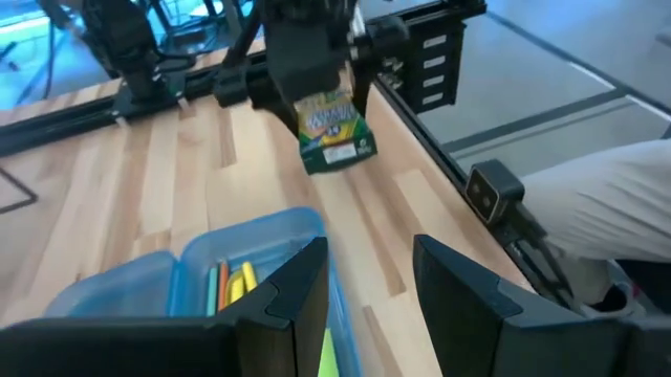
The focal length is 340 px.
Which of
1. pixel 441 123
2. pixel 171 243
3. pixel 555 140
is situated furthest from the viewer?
pixel 441 123

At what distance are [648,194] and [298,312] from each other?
0.679 metres

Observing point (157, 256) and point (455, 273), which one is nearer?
point (455, 273)

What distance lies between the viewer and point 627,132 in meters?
1.580

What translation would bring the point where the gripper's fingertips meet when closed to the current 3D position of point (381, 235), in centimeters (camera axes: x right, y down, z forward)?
(3.3, 2.5, 24.0)

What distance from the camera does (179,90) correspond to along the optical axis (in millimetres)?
581

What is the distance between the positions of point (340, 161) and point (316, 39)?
5.13 inches

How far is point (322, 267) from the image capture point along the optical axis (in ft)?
0.279

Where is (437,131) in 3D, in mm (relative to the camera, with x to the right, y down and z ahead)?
(521, -319, 1789)

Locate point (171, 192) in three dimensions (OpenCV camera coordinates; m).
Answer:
(-0.220, 0.000, 0.444)

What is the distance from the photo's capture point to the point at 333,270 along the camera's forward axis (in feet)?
1.039

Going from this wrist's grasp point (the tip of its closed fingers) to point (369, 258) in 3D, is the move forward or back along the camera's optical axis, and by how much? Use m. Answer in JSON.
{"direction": "forward", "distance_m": 0.224}

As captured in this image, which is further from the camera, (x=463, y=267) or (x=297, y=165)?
(x=297, y=165)

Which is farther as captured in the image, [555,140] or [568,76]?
[568,76]

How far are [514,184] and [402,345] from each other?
0.167 metres

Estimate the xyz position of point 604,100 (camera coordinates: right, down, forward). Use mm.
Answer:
(1396, -484, 1766)

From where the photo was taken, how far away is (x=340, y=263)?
33.4 centimetres

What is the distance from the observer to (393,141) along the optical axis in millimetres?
444

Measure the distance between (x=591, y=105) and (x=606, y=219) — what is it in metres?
1.564

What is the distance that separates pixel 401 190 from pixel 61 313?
36.8 cm

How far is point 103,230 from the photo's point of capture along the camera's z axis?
415 millimetres

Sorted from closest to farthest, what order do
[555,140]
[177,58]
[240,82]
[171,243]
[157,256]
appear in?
[240,82] → [157,256] → [171,243] → [177,58] → [555,140]

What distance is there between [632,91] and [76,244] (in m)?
2.396

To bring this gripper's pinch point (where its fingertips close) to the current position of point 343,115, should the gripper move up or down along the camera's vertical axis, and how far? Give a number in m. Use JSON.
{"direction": "up", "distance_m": 0.096}

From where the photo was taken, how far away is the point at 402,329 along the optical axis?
0.283m

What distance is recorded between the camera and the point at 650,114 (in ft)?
5.375

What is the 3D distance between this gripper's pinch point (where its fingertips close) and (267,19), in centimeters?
23.1
